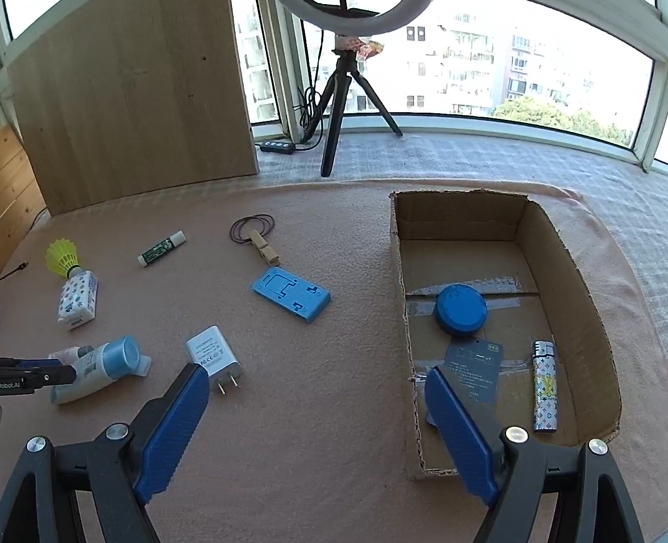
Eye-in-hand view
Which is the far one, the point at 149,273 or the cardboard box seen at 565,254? the point at 149,273
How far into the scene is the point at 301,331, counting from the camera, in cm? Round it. 29 centimetres
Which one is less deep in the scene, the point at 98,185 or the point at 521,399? the point at 521,399
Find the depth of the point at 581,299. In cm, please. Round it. 22 centimetres
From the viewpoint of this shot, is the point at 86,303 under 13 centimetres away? no
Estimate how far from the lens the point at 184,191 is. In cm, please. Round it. 48 centimetres
